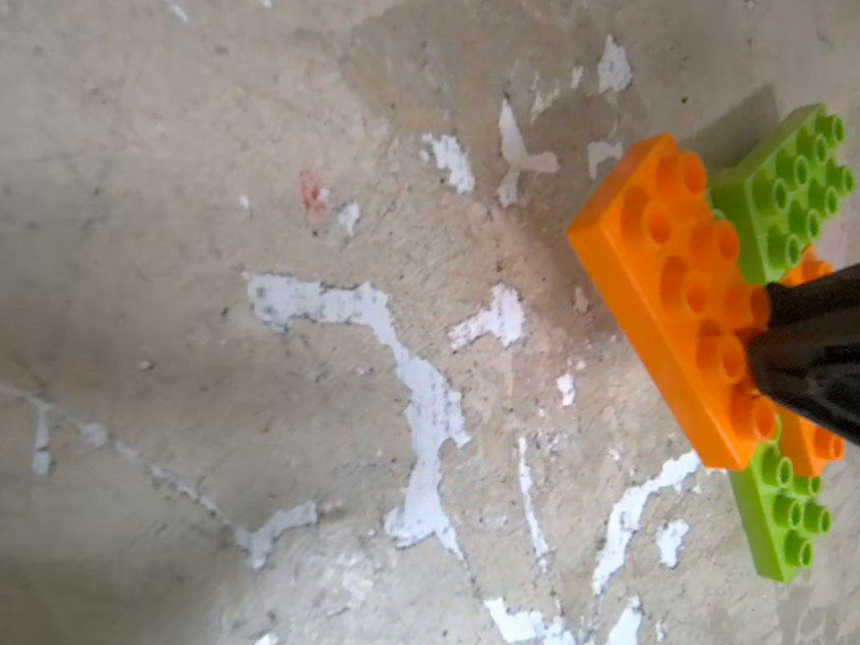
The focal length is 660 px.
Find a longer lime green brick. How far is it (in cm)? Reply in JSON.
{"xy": [788, 187], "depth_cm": 18.7}
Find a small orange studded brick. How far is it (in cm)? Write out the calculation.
Position in the image: (657, 252)
Edges: (615, 169), (776, 435)
Size in the image = √((776 − 615)² + (435 − 169)²) = 311 px
Actual size ≈ 6.5 cm
Depth = focal length × actual size / size in the image = 660 × 6.5 / 311 = 13.8 cm
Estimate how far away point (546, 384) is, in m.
0.17
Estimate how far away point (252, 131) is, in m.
0.12
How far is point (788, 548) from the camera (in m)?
0.22
